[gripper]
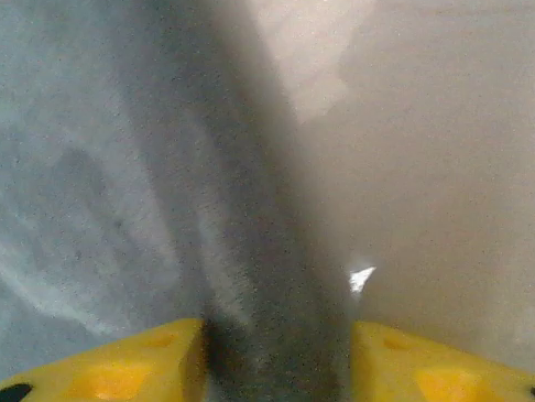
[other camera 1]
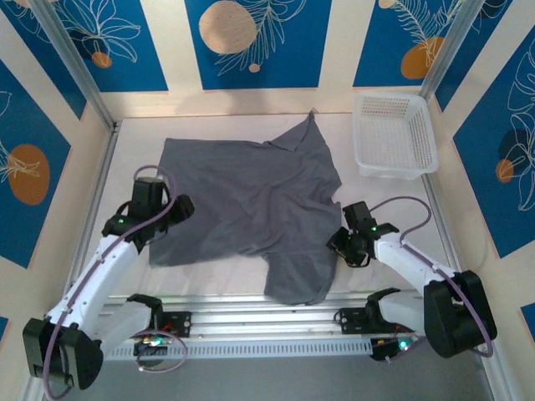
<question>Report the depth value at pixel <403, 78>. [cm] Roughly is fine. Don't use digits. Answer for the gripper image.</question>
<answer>seven centimetres</answer>
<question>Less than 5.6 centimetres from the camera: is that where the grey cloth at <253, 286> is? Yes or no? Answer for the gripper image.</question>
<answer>no</answer>
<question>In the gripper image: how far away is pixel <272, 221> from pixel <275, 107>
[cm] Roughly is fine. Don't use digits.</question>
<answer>two centimetres</answer>
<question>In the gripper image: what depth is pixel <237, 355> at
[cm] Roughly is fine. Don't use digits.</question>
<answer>ten centimetres</answer>
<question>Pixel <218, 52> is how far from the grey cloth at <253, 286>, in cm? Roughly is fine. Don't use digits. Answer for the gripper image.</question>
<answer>five centimetres</answer>
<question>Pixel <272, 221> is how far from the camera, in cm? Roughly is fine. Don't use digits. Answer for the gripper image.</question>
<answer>nine centimetres</answer>
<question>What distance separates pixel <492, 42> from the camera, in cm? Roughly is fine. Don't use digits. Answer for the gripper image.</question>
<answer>seven centimetres</answer>
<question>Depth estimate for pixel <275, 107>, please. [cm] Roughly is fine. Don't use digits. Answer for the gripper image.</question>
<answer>eight centimetres</answer>
